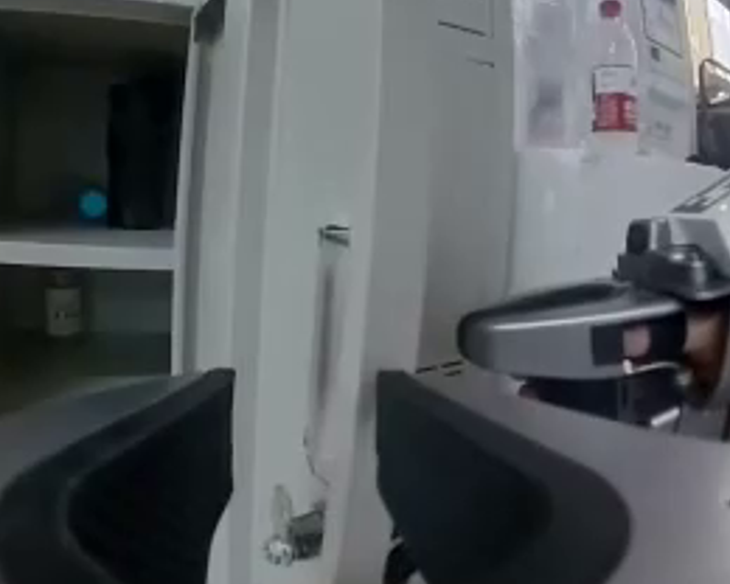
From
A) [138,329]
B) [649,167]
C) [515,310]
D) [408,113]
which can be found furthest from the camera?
[138,329]

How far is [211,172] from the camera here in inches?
11.10

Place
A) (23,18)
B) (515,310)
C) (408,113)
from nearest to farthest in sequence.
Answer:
(408,113), (515,310), (23,18)

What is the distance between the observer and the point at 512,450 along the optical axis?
68 mm

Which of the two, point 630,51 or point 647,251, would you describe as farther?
point 630,51

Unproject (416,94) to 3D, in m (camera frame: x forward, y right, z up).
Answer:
(0.105, 0.015, 0.052)

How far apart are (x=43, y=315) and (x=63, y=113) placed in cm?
33.1

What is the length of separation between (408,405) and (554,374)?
0.451ft

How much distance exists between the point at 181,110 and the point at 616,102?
584 millimetres

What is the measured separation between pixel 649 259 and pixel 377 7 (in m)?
0.21

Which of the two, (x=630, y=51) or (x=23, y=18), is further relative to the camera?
(x=630, y=51)

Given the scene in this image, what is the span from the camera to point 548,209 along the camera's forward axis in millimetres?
454

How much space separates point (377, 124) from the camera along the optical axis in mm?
101

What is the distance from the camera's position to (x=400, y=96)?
0.10 meters

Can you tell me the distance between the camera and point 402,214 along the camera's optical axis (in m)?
0.11

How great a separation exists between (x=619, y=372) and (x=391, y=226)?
0.498 feet

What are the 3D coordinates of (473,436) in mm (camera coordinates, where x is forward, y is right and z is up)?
(75, 18, -25)

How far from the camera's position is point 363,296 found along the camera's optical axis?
4.41 inches

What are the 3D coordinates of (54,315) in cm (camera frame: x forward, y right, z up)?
(56.2, -46.8, -6.1)

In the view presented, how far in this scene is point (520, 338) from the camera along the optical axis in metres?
0.21

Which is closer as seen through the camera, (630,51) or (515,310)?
(515,310)

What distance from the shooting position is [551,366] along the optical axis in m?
0.20

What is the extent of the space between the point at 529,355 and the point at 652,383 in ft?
0.27
